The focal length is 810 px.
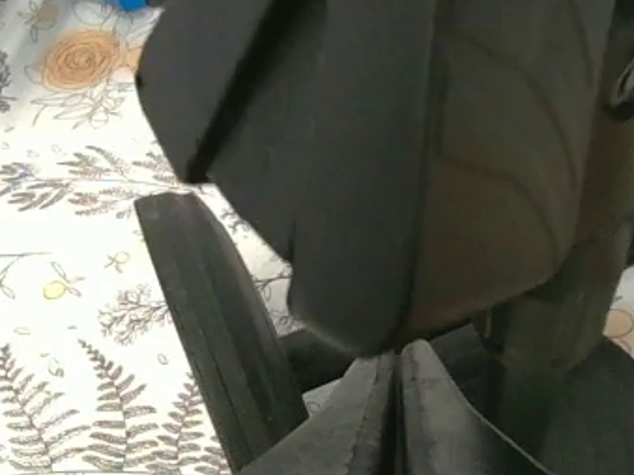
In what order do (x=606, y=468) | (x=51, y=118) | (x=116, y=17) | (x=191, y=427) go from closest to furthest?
(x=606, y=468) → (x=191, y=427) → (x=51, y=118) → (x=116, y=17)

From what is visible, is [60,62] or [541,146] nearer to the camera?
[541,146]

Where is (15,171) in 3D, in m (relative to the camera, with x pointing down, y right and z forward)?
(-0.028, -0.126, 0.358)

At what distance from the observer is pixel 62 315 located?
0.311 m

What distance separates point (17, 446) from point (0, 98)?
17.4 centimetres

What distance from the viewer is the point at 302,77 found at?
0.091 metres

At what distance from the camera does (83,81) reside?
1.257ft

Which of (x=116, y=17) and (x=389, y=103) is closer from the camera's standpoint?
(x=389, y=103)

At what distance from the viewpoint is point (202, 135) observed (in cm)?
9.8

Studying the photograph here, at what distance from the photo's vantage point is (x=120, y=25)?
40.0 cm

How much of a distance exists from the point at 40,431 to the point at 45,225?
0.090 metres

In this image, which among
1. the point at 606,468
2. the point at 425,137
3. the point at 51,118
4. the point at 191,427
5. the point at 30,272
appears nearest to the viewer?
the point at 425,137

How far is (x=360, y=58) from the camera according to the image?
8.2cm

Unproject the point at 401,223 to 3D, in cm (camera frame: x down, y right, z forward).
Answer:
(-0.1, 0.9, 8.2)

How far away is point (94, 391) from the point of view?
0.290m

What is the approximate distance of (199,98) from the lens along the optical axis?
0.098 meters

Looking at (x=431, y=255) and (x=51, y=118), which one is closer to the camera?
(x=431, y=255)

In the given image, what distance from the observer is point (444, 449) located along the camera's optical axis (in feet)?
0.297

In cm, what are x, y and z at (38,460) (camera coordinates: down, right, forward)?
(7.5, -9.3, 27.9)

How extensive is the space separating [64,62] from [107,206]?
0.309 feet
